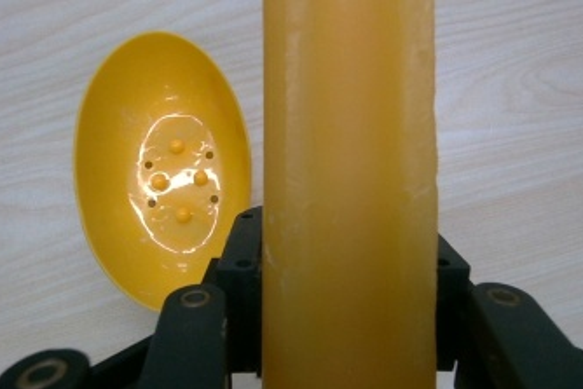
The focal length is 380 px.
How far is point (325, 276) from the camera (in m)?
0.066
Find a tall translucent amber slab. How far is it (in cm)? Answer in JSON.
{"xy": [349, 131], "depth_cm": 6.4}
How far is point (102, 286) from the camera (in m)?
0.214
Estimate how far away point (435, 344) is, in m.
0.072
